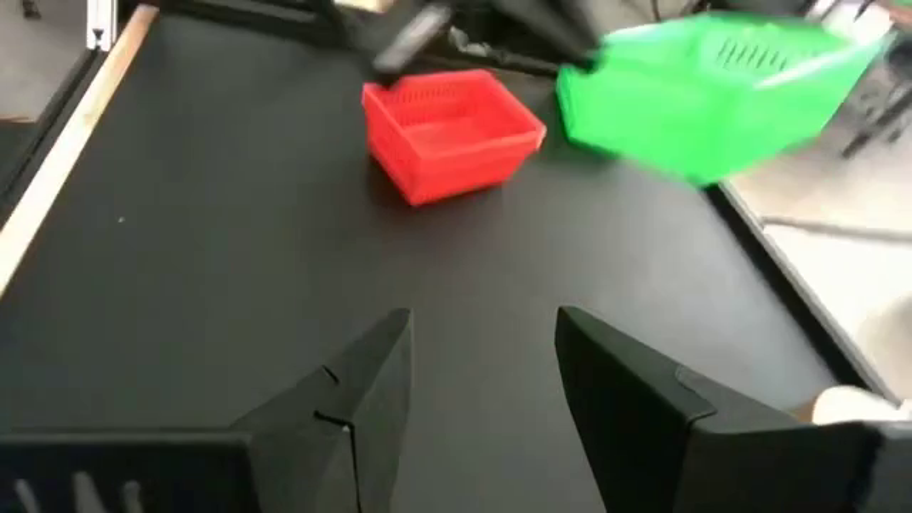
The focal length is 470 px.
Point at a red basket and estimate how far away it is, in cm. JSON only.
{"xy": [453, 133], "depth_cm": 51.8}
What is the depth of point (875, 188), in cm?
285.4
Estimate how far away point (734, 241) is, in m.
0.559
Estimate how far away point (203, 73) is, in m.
0.484
